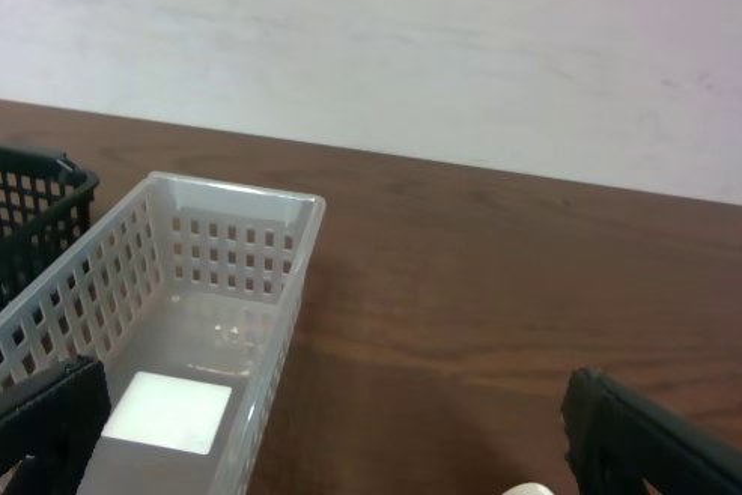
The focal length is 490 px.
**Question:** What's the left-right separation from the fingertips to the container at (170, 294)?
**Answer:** Left by 11.7 cm.

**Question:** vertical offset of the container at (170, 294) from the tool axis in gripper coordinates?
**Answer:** Down by 12.2 cm.

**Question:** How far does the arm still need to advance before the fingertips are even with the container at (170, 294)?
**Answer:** 22.5 cm.

